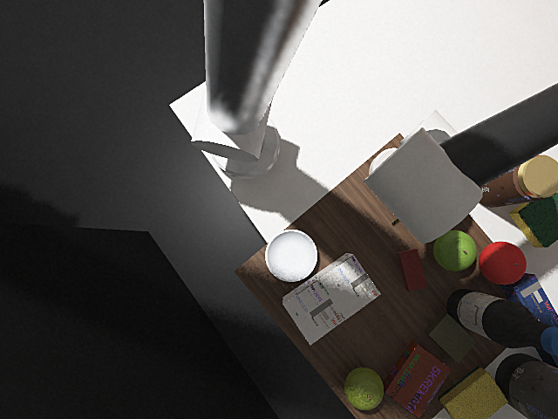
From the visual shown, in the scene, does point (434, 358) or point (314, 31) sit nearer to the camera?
point (434, 358)

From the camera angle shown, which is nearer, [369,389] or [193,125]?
[369,389]

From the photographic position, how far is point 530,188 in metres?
0.486

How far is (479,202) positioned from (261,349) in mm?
962

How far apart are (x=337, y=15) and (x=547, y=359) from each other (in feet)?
2.222

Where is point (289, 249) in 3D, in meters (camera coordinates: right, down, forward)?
(0.019, 0.065, 0.622)

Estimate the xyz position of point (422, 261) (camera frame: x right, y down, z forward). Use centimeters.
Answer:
(24.2, 8.7, 62.0)

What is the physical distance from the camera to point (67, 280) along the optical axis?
74.6 centimetres

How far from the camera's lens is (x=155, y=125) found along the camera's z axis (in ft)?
4.619

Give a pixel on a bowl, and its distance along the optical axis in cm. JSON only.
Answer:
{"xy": [291, 255], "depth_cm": 62.1}

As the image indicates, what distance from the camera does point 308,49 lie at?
65.3 centimetres

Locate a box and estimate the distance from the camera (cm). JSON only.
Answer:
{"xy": [330, 298], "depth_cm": 54.8}

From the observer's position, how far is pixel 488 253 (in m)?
0.575

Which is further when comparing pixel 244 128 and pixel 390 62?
pixel 390 62

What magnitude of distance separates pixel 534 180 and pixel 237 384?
3.330ft

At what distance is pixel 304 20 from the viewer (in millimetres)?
206

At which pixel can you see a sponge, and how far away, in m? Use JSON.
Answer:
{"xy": [473, 396], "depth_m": 0.570}

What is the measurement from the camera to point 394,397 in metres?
0.577

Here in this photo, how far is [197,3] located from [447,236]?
1.317 meters

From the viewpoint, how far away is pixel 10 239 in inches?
26.69

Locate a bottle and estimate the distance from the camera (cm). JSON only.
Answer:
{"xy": [508, 323], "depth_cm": 45.2}
